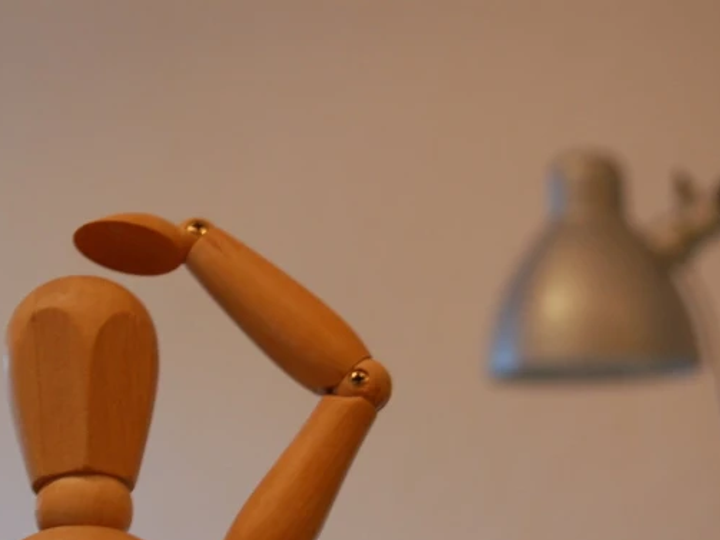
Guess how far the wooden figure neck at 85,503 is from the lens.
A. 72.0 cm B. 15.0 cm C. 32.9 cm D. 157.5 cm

C

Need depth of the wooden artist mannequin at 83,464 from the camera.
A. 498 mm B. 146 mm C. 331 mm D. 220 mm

C

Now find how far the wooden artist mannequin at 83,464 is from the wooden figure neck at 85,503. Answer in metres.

0.008 m

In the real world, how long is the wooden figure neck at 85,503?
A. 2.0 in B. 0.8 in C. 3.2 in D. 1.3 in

B

